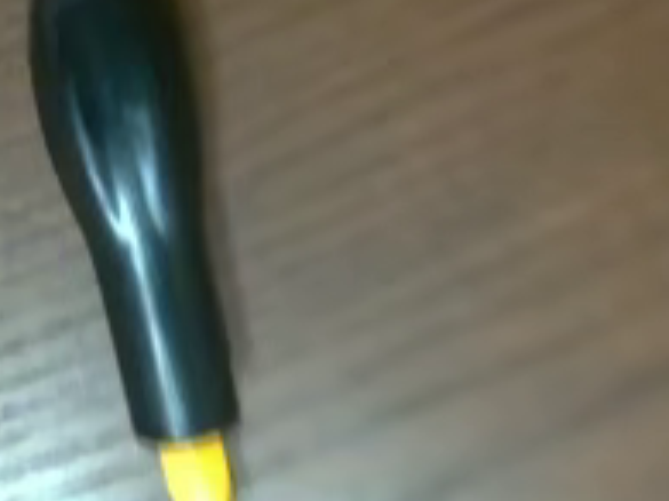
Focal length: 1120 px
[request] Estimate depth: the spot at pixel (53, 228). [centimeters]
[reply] 17.9 cm
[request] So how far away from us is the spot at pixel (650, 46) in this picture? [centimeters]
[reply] 18.1 cm
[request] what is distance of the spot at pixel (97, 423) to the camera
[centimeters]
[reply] 18.9 cm
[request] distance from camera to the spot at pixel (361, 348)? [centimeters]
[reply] 19.0 cm
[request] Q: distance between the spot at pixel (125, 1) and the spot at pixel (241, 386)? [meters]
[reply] 0.069 m
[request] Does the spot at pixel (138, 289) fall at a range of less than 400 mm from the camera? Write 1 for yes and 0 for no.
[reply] 1
